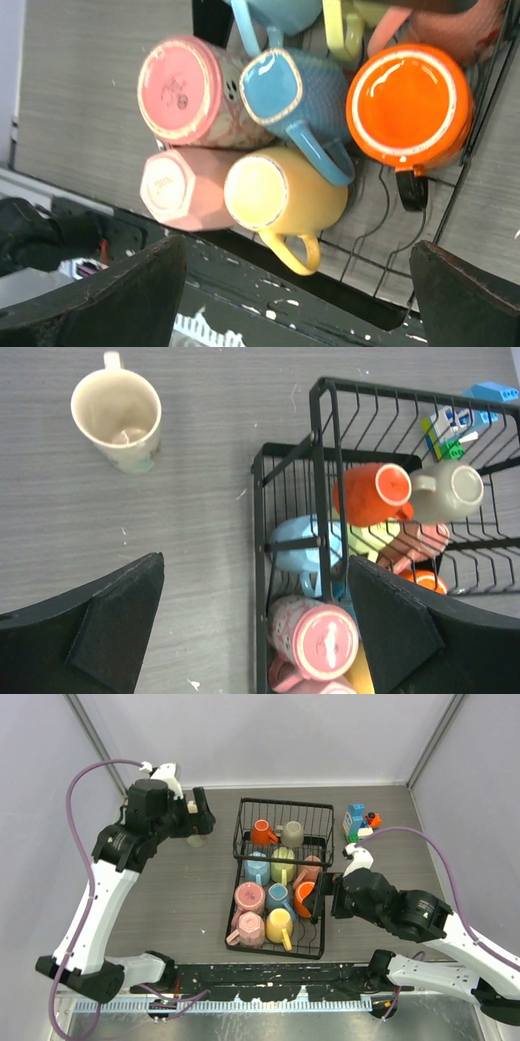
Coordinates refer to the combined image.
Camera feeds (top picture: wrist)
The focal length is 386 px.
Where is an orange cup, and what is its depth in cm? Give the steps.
Location: (411, 104)
Opposite edges: (368, 154), (467, 82)
Size in the image = √((467 − 368)² + (154 − 82)²) = 122 px
Real size ≈ 7.7 cm
Distance from the camera = focal length × real size ÷ size in the image = 386 × 7.7 ÷ 122 = 24.4 cm
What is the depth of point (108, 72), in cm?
53.5
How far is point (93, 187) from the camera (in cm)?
56.2
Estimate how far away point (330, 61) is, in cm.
29.8
